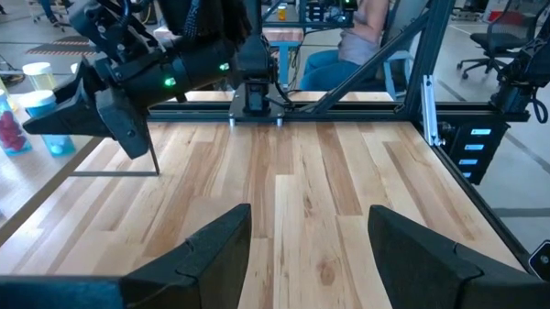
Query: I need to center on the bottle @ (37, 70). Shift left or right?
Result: I'm going with left.
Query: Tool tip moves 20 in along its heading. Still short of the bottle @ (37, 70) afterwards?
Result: no
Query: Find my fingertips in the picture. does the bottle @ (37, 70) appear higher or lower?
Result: In the picture, the bottle @ (37, 70) appears higher than the fingertips.
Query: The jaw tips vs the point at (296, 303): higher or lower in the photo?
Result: The jaw tips are higher in the photo.
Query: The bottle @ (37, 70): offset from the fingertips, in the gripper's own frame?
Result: You'd move 12.0 in to the left, 1.8 in up and 10.3 in forward.
